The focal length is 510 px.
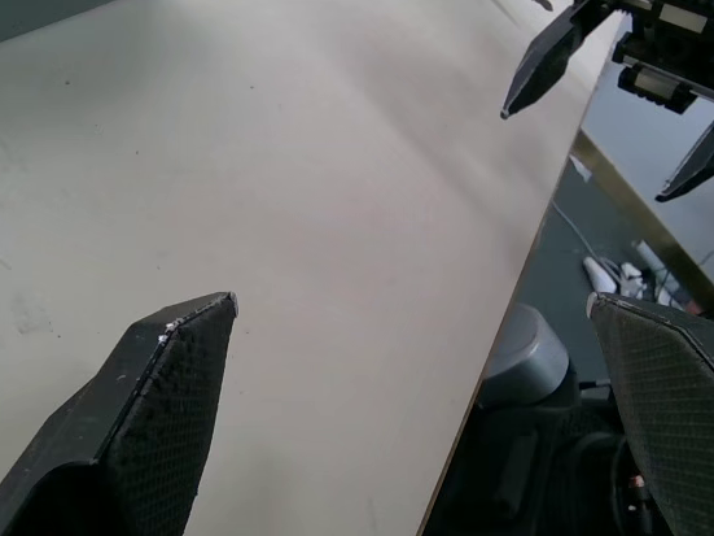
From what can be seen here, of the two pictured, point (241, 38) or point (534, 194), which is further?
point (534, 194)

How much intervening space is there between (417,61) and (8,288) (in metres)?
0.225

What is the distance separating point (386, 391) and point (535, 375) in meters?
0.238

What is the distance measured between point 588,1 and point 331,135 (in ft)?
0.530

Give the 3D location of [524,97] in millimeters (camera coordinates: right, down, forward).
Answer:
(84, -86, 255)

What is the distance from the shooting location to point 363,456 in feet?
0.495

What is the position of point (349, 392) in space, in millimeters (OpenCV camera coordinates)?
(-2, 39, 158)

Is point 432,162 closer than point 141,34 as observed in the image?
No

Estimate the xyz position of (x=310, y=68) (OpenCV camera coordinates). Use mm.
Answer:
(-20, -86, 219)

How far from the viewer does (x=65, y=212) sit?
0.135m

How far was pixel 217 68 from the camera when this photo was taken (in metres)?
0.189

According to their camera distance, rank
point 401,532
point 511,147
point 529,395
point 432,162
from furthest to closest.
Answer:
1. point 529,395
2. point 511,147
3. point 432,162
4. point 401,532

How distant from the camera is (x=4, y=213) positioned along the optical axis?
4.97 inches

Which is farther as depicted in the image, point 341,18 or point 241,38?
point 341,18

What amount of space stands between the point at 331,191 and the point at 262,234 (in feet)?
0.126

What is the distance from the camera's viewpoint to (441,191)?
0.765 ft

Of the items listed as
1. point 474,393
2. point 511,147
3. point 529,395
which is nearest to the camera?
point 474,393

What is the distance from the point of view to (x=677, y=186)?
21.2cm

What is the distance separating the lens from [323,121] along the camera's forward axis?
208 millimetres

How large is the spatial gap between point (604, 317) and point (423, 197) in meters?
0.134

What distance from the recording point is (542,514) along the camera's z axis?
0.246 meters

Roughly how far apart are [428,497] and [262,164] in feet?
0.405

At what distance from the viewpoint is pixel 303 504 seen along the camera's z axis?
131 millimetres
